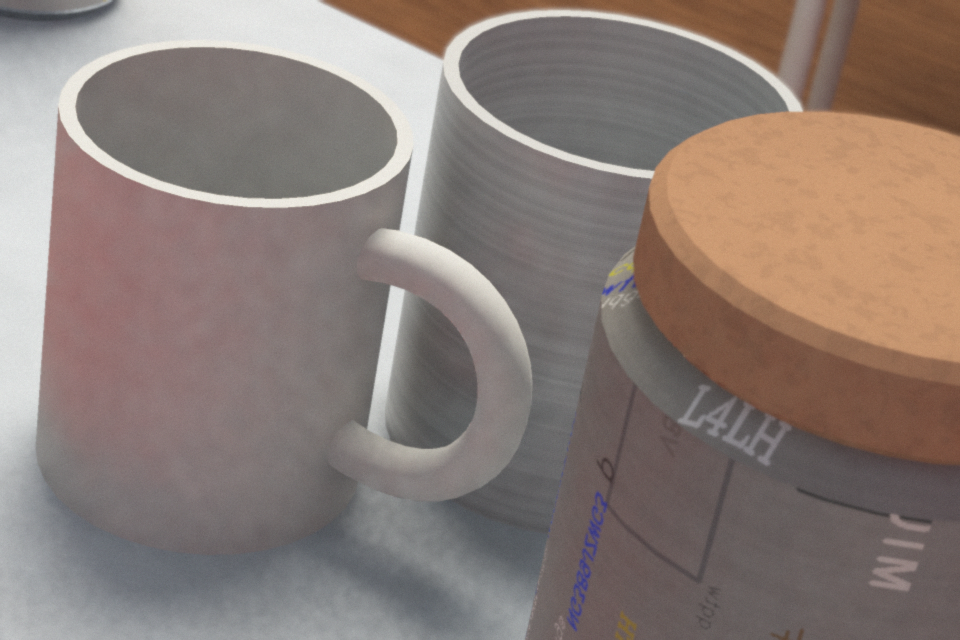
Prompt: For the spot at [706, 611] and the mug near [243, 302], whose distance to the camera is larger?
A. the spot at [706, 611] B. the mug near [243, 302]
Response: B

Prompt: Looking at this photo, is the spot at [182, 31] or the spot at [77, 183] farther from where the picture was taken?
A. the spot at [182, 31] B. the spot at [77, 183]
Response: A

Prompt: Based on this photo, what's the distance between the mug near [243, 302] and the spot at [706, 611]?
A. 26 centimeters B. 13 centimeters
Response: B

